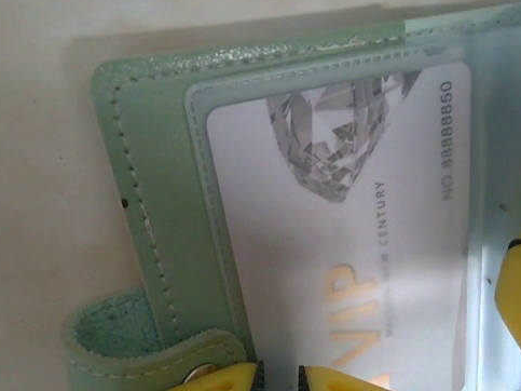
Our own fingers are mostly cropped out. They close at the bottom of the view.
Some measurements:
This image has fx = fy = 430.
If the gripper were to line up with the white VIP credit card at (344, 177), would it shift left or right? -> right
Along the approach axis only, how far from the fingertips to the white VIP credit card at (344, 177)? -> 13 mm
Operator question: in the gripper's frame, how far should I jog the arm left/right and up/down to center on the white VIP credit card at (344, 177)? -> 12 mm to the right, then 44 mm up
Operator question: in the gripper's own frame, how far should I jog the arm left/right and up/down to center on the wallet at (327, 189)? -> 9 mm to the right, then 42 mm up
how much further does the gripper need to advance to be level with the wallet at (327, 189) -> 11 mm
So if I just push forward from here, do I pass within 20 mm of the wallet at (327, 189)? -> no
